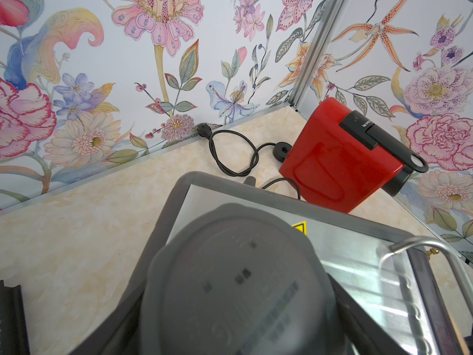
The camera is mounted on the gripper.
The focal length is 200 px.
Ignoring sideways offset, the red coffee machine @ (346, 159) is ahead of the fingertips along the gripper's axis by 0.290 m.
